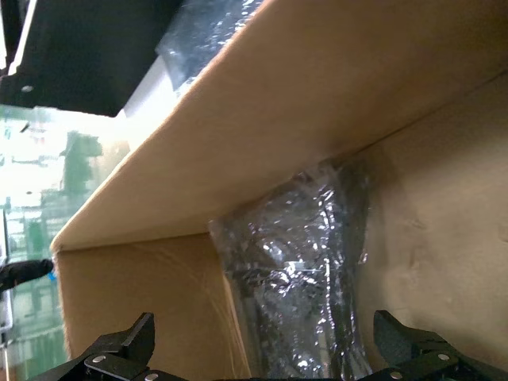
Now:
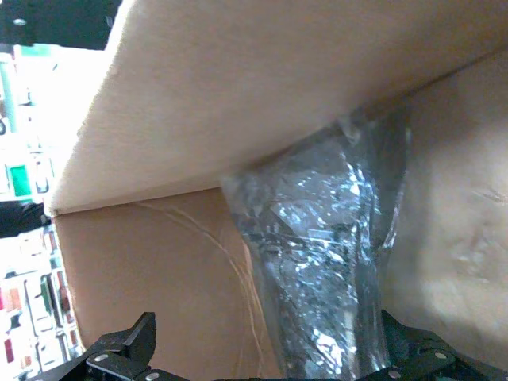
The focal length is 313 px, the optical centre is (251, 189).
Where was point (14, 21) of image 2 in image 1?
[22, 88]
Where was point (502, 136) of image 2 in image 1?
[419, 181]
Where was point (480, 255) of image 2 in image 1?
[416, 272]
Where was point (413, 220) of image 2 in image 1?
[366, 249]
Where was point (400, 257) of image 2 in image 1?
[359, 282]
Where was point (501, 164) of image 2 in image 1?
[421, 201]
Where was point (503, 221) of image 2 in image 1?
[428, 243]
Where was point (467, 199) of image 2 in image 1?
[402, 229]
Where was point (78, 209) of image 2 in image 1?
[79, 246]
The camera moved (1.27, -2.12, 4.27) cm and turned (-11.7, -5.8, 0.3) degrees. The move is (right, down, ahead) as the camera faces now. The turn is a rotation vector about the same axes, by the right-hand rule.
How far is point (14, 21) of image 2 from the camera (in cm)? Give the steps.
Match in image 1: (22, 88)
Lens distortion: small
With the camera's turn undone = (22, 88) rotated by (11.7, 5.8, -0.3) degrees = (49, 23)
Parallax in x = 49 - 14 = 35 px
Pixels from centre = 49 - 251 = -202 px
Depth = (focal length · move right - pixels from centre · move ahead) / parallax = (313 · 1.27 - (-202) · 4.27) / 35 = (397.51 - (-862.54)) / 35 = 1260.05 / 35 = 36.0 cm
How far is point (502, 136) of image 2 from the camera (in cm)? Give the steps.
Match in image 1: (419, 181)
Lens distortion: small
With the camera's turn undone = (419, 181) rotated by (11.7, 5.8, -0.3) degrees = (468, 112)
Parallax in x = 468 - 502 = -34 px
Pixels from centre = 468 - 251 = 217 px
Depth = (focal length · move right - pixels from centre · move ahead) / parallax = (313 · 1.27 - 217 · 4.27) / (-34) = (397.51 - 926.59) / (-34) = -529.08 / (-34) = 15.6 cm
